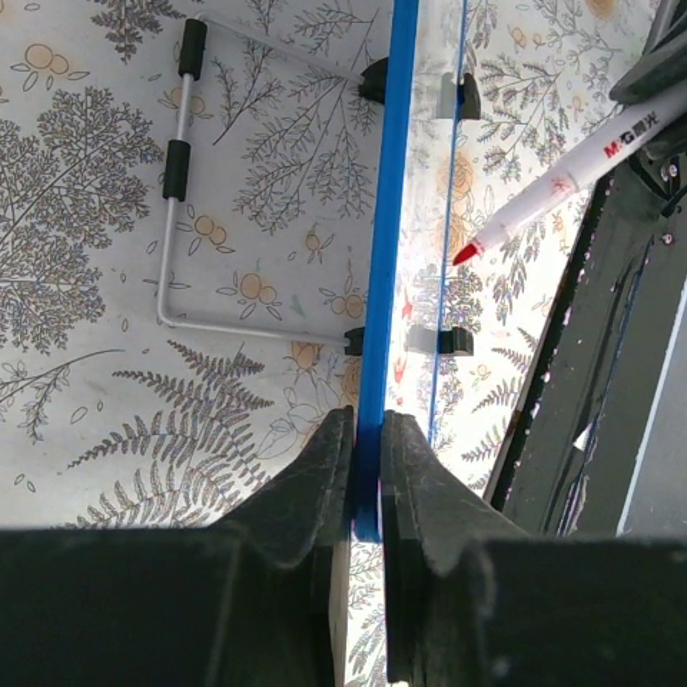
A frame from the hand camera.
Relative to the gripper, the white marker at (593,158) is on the right.
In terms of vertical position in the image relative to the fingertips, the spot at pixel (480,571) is further down.
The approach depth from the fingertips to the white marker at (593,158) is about 0.05 metres.
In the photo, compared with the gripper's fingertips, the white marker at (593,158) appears higher.
